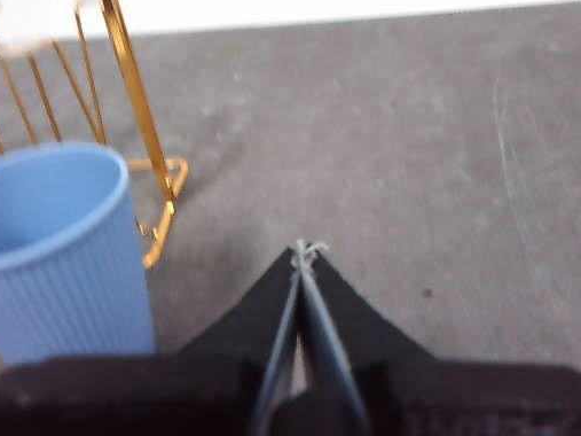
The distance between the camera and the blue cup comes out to 19 centimetres.
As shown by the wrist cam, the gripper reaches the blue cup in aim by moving down.
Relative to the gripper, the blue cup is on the left.
